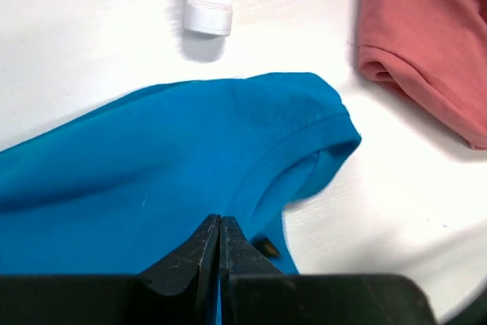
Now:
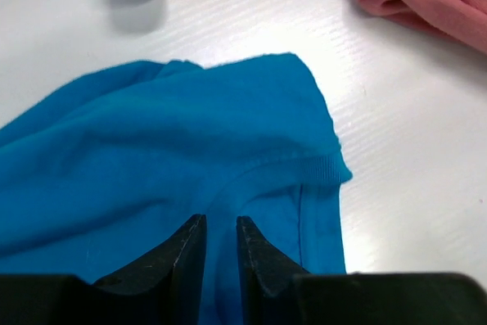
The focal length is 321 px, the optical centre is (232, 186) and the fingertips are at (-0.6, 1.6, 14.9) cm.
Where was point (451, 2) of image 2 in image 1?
[420, 81]
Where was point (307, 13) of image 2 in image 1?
[323, 68]
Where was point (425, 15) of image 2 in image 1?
[403, 86]
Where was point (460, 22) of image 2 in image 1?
[424, 95]
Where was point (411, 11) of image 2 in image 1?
[394, 82]
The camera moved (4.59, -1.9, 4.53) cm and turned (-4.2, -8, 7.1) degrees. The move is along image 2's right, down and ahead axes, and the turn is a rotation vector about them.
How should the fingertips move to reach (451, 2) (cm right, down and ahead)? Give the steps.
Same point in image 1: (420, 81)
Lens distortion: small
With the camera's turn undone = (420, 81) rotated by (4.2, 8, -7.1) degrees = (475, 14)
Disparity in x = 475 − 451 = 24 px
Pixels from centre = 475 − 232 = 243 px
Depth = (focal length × move right − pixels from centre × move ahead) ÷ disparity = (321 × 4.59 − 243 × 4.53) ÷ 24 = (1473.39 − 1100.79) ÷ 24 = 372.6 ÷ 24 = 15.5 cm
Right of the camera = (x − centre x) × depth ÷ focal length = (451 − 232) × 15.5 ÷ 321 = 10.6 cm
Down from the camera = (y − centre y) × depth ÷ focal length = (2 − 186) × 15.5 ÷ 321 = -8.9 cm
Offset = (right, down, depth) − fingertips = (10.6, -8.9, 15.5) − (-0.6, 1.6, 14.9) = (11.2, -10.5, 0.6) cm
Is that point where the fingertips would close? no
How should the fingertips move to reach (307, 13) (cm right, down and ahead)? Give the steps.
Same point in image 1: (323, 68)
Lens distortion: small
With the camera's turn undone = (323, 68) rotated by (4.2, 8, -7.1) degrees = (359, 20)
Disparity in x = 359 − 307 = 52 px
Pixels from centre = 359 − 232 = 127 px
Depth = (focal length × move right − pixels from centre × move ahead) ÷ disparity = (321 × 4.59 − 127 × 4.53) ÷ 52 = (1473.39 − 575.31) ÷ 52 = 898.08 ÷ 52 = 17.3 cm
Right of the camera ≈ 4.1 cm
Down from the camera ≈ -9.5 cm
Offset = (right, down, depth) − fingertips = (4.1, -9.5, 17.3) − (-0.6, 1.6, 14.9) = (4.7, -11.1, 2.4) cm
Is that point where the fingertips would close? no
